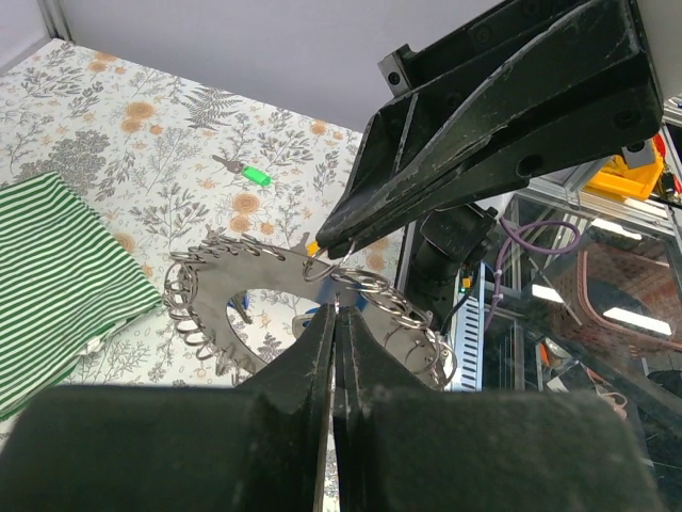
the point at (x=262, y=486) depth (from camera)	4 centimeters.
the point at (x=661, y=356) camera range	62 centimeters.
camera depth of the point at (x=120, y=352)	46 centimeters.
the point at (x=523, y=252) farther than the point at (x=482, y=233) by	20 centimeters.
true distance the point at (x=262, y=486) to the point at (x=482, y=233)	48 centimeters.
camera depth of the point at (x=301, y=44)	71 centimeters.
